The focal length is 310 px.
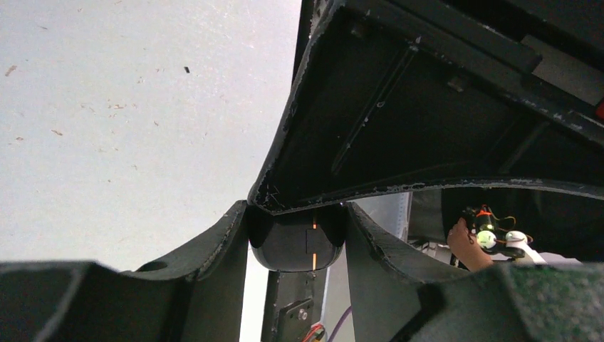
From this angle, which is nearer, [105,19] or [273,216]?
[273,216]

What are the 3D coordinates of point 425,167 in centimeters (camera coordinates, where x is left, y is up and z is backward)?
(-3.7, 0.1, -9.4)

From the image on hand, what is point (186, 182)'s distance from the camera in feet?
0.85

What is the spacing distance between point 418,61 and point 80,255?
229 mm

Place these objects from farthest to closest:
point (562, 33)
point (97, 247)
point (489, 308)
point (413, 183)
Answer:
point (97, 247), point (413, 183), point (562, 33), point (489, 308)

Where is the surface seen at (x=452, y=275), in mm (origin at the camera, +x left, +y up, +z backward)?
(-16, -12, -34)

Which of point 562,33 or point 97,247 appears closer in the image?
point 562,33

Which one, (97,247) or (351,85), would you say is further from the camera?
(97,247)

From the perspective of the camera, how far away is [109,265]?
0.702 feet

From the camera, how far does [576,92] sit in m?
0.08

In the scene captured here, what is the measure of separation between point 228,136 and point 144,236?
0.373 ft

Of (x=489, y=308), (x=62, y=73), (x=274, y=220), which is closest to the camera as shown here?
(x=489, y=308)

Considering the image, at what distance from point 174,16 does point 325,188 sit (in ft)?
0.69

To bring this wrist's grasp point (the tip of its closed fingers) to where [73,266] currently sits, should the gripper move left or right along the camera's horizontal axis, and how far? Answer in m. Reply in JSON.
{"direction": "left", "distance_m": 0.025}

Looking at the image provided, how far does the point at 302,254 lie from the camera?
0.13 m

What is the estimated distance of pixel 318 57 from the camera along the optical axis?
0.272 feet

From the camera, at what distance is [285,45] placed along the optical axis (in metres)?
0.35

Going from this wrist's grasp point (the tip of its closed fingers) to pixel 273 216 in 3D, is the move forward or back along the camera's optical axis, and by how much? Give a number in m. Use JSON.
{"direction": "back", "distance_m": 0.024}

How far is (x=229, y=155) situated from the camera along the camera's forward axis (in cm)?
29.7

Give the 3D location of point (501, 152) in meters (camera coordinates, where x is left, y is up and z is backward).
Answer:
(-0.055, 0.005, -0.085)

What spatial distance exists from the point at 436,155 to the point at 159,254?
230 millimetres

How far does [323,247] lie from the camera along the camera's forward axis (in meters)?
0.13

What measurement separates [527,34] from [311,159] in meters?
0.07

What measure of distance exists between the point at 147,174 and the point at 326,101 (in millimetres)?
189

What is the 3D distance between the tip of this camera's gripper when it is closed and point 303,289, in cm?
31.2

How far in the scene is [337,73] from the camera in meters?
0.09

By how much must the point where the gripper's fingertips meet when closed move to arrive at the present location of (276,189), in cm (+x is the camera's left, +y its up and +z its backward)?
(0.9, 1.2, 3.5)
